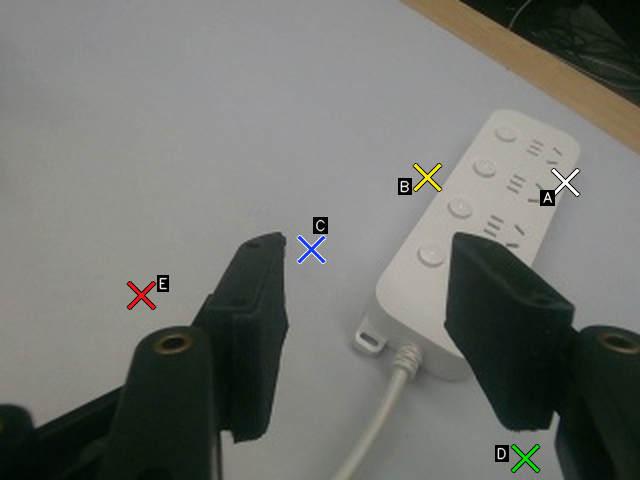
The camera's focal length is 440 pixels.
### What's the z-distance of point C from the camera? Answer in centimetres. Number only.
27.2

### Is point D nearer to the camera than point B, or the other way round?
point D

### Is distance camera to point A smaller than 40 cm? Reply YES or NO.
YES.

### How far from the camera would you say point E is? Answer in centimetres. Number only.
24.6

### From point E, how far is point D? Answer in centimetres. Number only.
21.9

